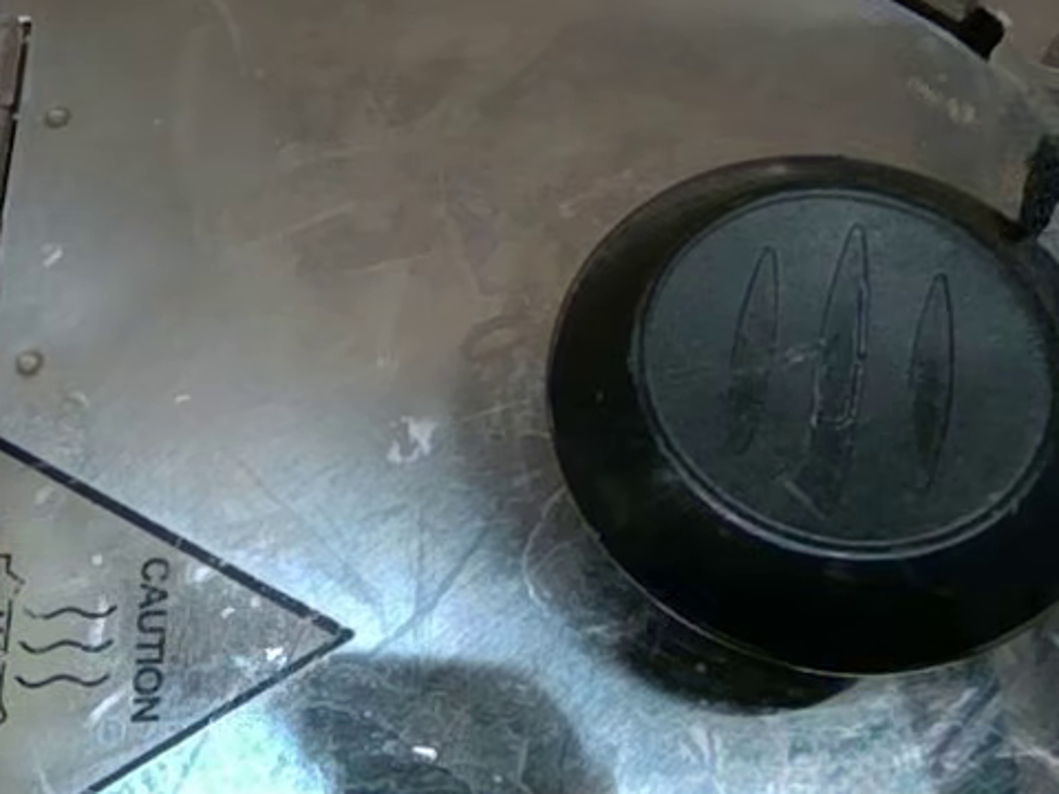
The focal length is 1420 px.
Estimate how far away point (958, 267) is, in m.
0.11
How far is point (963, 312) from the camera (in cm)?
10.7
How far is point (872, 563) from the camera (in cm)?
9.9
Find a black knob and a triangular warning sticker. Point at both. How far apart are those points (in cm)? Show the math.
Black knob: pixel (839, 400), depth ≈ 10.6 cm
Triangular warning sticker: pixel (124, 638), depth ≈ 11.7 cm
Gap in the image plane ≈ 5.9 cm
Depth gap = 11.7 − 10.6 = 1.1 cm
Straight-line distance = √(gap in the image plane² + depth gap²) = √(5.9² + 1.1²) = 6.0 cm
